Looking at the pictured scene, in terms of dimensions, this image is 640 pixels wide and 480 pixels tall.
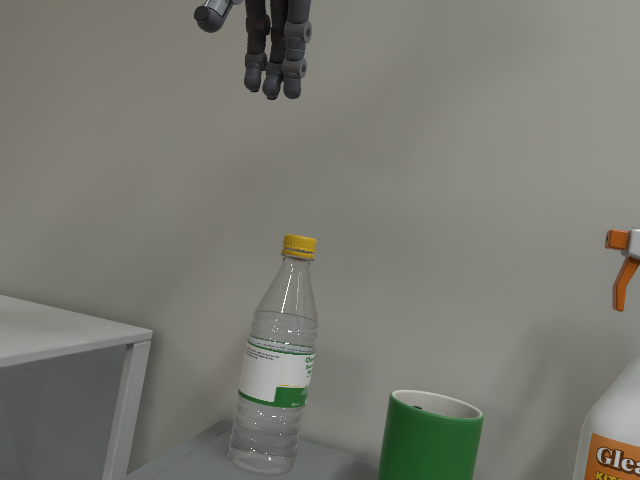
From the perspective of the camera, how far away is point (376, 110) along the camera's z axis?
625mm

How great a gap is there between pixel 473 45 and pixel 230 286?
1.259 feet

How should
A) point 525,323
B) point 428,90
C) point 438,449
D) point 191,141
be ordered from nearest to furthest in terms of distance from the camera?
1. point 438,449
2. point 525,323
3. point 428,90
4. point 191,141

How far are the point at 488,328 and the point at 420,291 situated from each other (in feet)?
0.260

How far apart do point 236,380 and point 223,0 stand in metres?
0.435

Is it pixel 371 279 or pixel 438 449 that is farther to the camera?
pixel 371 279

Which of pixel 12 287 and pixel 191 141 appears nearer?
pixel 191 141

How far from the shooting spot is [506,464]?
1.859ft

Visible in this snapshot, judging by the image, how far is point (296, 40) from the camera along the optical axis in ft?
1.430

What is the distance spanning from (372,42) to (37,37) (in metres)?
0.456

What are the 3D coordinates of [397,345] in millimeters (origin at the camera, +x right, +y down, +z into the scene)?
(84, 114, 602)

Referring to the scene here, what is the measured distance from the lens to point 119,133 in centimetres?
70.5

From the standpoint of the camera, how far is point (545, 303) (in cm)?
56.8

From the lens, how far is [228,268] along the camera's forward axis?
2.152 ft

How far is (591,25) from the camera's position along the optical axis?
1.889ft

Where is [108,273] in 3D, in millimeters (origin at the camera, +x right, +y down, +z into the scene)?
(-264, 42, 695)

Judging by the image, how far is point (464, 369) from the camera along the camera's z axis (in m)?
0.583

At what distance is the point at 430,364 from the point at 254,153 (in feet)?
1.025

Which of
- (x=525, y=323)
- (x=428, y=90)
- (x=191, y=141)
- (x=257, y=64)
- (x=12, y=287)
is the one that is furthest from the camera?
(x=12, y=287)

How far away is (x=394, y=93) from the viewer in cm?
62.2

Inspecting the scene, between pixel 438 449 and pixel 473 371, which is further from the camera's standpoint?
pixel 473 371

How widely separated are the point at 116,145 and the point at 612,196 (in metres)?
0.576

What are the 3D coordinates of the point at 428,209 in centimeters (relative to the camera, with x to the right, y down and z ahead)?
(11.8, -3.3, 60.4)
